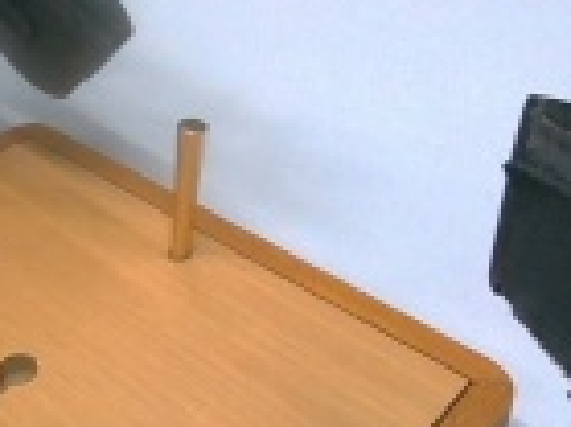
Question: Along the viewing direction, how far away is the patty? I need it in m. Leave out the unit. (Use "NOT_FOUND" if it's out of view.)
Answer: NOT_FOUND

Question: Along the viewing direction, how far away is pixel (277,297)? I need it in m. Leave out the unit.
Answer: 0.239

